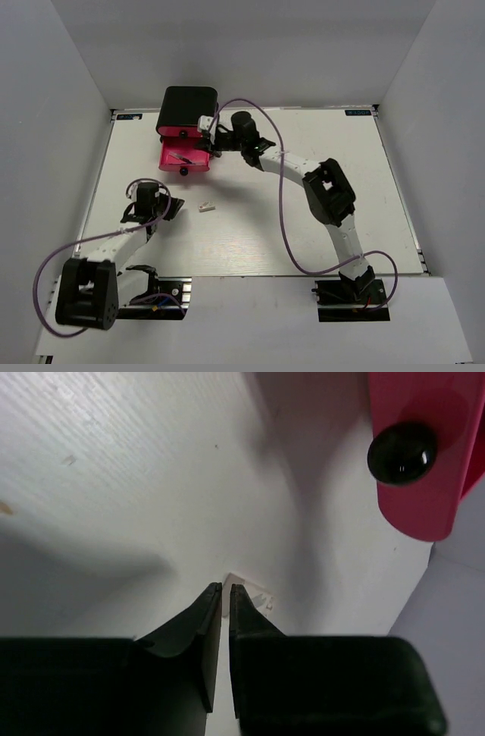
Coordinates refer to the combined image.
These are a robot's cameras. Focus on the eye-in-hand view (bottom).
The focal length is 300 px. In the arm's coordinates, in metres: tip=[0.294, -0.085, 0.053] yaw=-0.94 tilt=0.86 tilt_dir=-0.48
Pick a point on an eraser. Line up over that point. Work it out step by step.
Eraser: pixel (256, 594)
Going straight down, the gripper lands at: (176, 560)
Gap right in the picture ≈ 0.057 m
Gap up in the picture ≈ -0.048 m
Picture right, in the arm's axes = (cos(yaw), sin(yaw)) = (cos(-0.94), sin(-0.94)) = (0.590, -0.808)
Picture up, in the arm's axes = (-sin(yaw), cos(yaw)) = (0.808, 0.590)
Move = gap right * picture right + gap up * picture up = 0.057 * (0.590, -0.808) + (-0.048) * (0.808, 0.590) = (-0.005, -0.074) m
Target = tip + move = (0.294, -0.085) + (-0.005, -0.074) = (0.289, -0.159) m
Distance to move = sqrt((-0.005)^2 + (-0.074)^2) = 0.074 m
Lined up before moving (within 0.02 m)? 0.074 >= 0.02, so no
